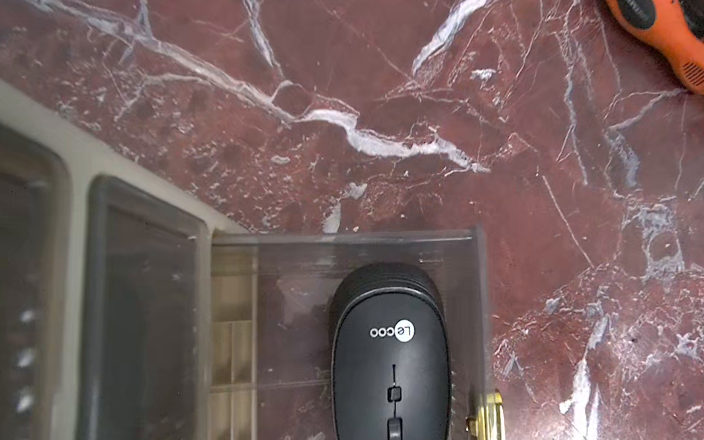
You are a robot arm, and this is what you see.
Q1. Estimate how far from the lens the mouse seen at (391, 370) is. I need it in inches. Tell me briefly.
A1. Somewhere near 8.1 inches.

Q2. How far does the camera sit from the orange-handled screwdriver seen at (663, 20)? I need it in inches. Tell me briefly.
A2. Estimated at 9.7 inches.

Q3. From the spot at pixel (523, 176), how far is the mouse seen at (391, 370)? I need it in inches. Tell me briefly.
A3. About 5.4 inches, straight-line.

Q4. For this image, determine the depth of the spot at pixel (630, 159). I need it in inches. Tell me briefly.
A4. It's roughly 10.2 inches from the lens.

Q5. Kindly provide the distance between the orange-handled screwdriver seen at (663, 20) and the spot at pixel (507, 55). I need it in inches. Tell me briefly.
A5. roughly 3.8 inches

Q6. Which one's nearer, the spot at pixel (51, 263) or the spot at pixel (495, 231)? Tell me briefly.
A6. That's the spot at pixel (51, 263).

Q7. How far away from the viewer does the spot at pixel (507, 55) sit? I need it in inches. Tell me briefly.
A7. Around 10.8 inches.

